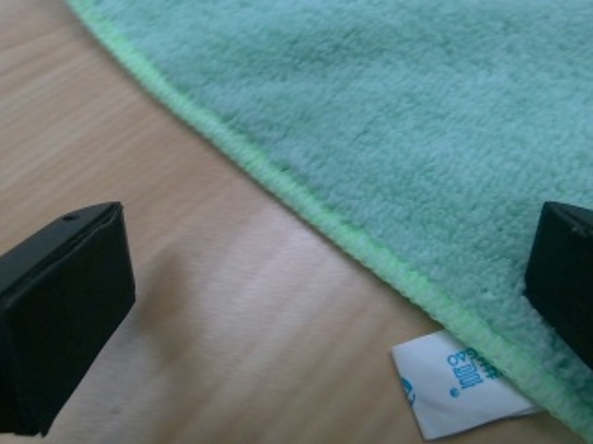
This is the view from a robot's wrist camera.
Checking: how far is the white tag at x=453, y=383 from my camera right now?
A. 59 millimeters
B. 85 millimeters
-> B
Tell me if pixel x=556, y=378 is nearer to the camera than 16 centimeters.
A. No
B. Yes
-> B
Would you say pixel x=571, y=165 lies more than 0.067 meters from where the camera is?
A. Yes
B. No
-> A
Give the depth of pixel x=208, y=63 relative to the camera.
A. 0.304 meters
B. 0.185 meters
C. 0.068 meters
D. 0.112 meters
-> D
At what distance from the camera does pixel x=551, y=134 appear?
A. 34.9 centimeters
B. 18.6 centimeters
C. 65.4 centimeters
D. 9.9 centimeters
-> D
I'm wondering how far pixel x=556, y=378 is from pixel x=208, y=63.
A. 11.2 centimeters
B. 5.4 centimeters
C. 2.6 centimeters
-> A
